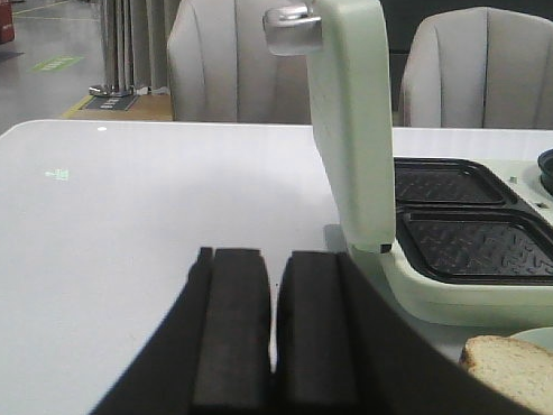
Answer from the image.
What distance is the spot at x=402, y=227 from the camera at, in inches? 18 inches
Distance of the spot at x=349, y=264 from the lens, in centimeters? 11 centimeters
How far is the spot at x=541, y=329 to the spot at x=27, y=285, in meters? 0.40 meters
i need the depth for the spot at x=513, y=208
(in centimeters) 49 centimeters
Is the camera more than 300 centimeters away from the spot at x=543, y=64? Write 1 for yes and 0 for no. 0
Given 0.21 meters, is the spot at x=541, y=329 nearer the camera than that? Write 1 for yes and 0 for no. 0
